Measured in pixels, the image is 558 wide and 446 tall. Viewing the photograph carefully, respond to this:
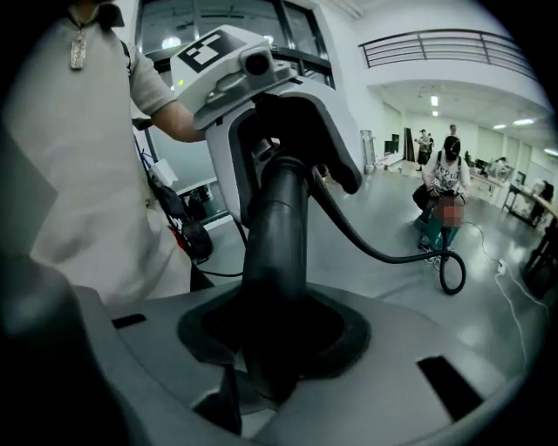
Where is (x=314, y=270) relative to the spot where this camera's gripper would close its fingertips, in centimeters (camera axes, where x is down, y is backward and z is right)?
(39.3, -95.2, 33.8)

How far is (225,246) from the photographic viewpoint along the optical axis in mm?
1590

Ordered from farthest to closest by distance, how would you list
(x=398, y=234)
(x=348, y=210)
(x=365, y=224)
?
(x=348, y=210) → (x=365, y=224) → (x=398, y=234)

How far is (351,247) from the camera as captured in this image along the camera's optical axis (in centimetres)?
116.9

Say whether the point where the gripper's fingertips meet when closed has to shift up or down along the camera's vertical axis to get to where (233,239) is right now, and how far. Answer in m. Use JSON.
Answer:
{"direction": "down", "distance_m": 0.233}

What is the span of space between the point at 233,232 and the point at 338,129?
10.671 ft

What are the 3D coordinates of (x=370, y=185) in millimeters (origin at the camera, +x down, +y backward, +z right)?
(-659, -2327, 1934)

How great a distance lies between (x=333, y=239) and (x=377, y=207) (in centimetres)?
99.2

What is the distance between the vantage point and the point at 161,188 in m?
1.00

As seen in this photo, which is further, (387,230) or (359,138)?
(359,138)

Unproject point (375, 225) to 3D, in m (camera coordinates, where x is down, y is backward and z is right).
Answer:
(0.083, -1.350, 1.184)

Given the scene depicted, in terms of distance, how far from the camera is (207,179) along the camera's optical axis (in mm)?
1731

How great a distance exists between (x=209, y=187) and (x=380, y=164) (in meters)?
4.73

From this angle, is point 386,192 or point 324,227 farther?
point 386,192

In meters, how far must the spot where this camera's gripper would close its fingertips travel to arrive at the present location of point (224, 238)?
1.79

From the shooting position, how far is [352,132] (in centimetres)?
248.6

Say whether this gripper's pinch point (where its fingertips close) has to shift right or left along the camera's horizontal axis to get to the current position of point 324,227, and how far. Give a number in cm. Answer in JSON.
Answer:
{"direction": "right", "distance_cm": 59.9}

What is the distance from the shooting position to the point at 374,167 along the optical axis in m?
3.13

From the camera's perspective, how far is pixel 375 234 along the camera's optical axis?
1227mm

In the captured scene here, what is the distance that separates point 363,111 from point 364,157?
1195 mm

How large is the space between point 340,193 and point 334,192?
139 mm

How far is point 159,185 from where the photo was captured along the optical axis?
969mm

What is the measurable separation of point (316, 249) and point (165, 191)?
156.9cm

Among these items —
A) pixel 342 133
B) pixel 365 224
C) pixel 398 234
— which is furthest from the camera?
pixel 342 133

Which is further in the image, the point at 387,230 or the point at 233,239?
the point at 233,239

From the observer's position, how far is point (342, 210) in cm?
176.5

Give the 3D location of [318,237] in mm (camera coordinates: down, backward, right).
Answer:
(211, -1406, 475)
